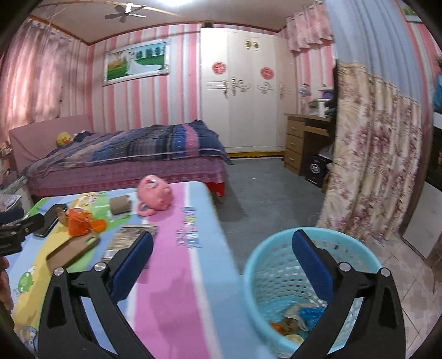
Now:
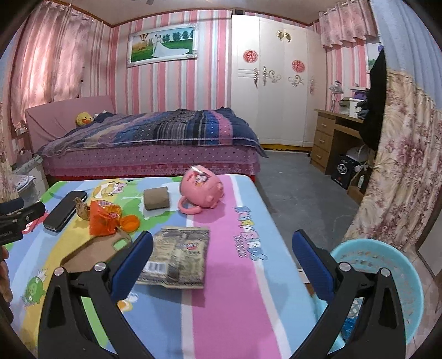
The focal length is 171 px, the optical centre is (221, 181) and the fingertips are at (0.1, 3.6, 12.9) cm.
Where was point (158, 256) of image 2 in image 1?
[116, 246]
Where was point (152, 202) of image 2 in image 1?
[115, 207]
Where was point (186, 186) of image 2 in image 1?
[142, 192]
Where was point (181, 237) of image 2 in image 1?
[135, 232]
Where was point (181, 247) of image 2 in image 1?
[132, 238]
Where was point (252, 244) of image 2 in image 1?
[191, 236]
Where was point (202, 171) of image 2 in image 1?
[155, 180]
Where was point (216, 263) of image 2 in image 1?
[159, 250]
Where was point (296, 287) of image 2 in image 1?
[226, 268]
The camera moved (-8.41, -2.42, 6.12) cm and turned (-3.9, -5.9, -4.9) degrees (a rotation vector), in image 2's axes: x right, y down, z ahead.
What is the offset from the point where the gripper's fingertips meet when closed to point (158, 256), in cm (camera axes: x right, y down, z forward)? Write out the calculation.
Match in image 1: (116, 246)
Lens distortion: too large to triangulate
Depth ≈ 22.1 cm
Right of the camera ≈ -9.2 cm
Down from the camera ≈ 11.0 cm
From the fingertips = (right, down, depth) - fingertips = (-9.2, 11.0, 22.1) - (0.1, 3.6, 12.9) = (-9.3, 7.4, 9.2) cm
Between the fingers? no
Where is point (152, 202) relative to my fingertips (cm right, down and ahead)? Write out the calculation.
Match in image 1: (115, 207)
Lens distortion: too large to triangulate
Depth ≈ 32.9 cm
Right of the camera ≈ -14.1 cm
Down from the camera ≈ 4.3 cm
From the fingertips = (right, down, depth) - fingertips = (-14.1, 4.3, 32.9) - (0.1, 3.6, 12.9) = (-14.2, 0.7, 20.0) cm
Between the fingers? no
